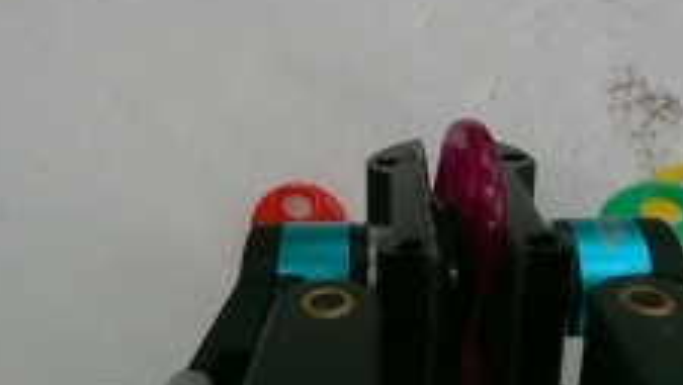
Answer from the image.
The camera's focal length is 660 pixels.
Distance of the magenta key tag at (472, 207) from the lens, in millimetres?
91 mm

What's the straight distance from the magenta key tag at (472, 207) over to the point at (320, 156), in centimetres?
7.7 cm

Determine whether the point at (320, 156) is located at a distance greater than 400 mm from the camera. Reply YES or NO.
NO

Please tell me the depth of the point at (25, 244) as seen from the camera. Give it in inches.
6.6 in

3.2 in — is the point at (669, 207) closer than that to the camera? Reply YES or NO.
NO

